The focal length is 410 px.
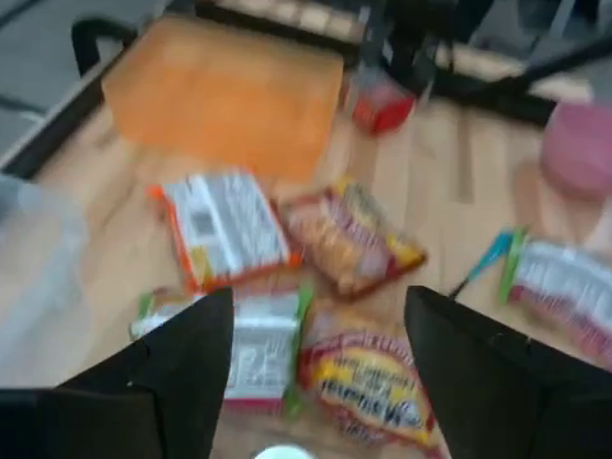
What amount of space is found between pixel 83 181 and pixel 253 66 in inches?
11.66

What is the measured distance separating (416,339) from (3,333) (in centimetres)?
19.1

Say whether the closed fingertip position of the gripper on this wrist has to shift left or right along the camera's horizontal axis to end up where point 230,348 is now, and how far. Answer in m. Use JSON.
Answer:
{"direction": "left", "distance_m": 0.023}

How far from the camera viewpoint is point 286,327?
13.09 inches

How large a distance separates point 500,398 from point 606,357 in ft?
1.433

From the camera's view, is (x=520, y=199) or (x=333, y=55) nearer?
(x=520, y=199)

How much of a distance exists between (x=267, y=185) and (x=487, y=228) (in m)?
0.270

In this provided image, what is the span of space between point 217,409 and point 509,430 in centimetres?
5.7

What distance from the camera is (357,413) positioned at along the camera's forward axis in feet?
1.006

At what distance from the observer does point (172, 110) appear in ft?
1.746

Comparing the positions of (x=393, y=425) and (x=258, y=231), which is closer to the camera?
(x=393, y=425)

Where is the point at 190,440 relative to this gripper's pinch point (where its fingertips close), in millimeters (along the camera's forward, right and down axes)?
(-39, -26, 17)

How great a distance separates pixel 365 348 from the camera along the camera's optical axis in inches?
12.87

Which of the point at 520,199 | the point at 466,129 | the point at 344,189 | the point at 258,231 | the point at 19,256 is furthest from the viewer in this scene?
the point at 466,129

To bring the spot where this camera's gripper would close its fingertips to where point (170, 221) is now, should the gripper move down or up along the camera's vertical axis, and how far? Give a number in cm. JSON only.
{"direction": "up", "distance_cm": 2.8}

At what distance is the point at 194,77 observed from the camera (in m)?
0.584

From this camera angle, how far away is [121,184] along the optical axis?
0.444 m

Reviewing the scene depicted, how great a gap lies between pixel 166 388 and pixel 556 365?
61mm

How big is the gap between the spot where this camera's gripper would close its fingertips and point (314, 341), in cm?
24.0

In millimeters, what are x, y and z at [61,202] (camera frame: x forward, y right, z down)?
(240, -146, -16)

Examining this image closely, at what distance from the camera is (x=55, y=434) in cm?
3.5

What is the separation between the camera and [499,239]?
1.633 ft

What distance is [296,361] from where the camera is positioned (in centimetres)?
33.0

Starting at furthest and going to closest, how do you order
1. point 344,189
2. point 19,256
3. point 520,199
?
point 520,199, point 344,189, point 19,256

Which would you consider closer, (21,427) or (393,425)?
(21,427)

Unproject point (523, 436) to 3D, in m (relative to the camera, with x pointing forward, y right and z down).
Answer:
(0.064, 0.033, 0.032)

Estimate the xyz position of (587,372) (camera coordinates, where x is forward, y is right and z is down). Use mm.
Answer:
(64, 43, 22)
